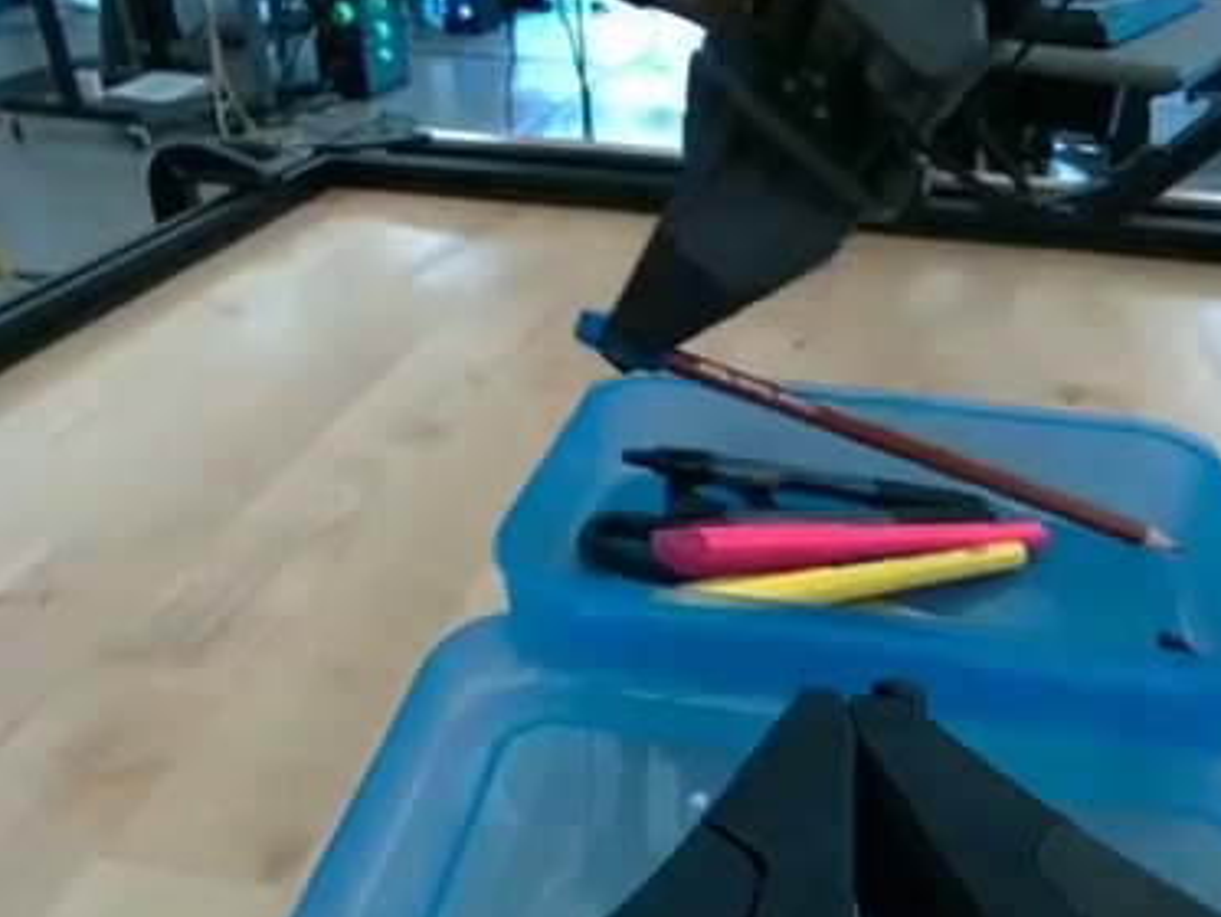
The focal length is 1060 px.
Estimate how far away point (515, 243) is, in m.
0.643
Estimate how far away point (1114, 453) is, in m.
0.374
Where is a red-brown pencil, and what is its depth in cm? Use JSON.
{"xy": [941, 456], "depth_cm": 33.7}
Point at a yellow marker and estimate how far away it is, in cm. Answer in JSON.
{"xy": [852, 578], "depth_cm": 32.4}
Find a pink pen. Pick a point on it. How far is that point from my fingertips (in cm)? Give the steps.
Where the fingertips would meet: pixel (833, 721), depth ≈ 11.0 cm
Pink pen: pixel (708, 551), depth ≈ 32.2 cm
Ahead = object depth − fingertip depth = 32.2 − 11.0 = 21.2 cm
Right of the fingertips ≈ -1.8 cm
Down from the fingertips ≈ -1.4 cm
Distance = √(ahead² + right² + down²) = √(21.2² + (-1.8)² + (-1.4)²) = 21.3 cm
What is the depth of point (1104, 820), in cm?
25.6
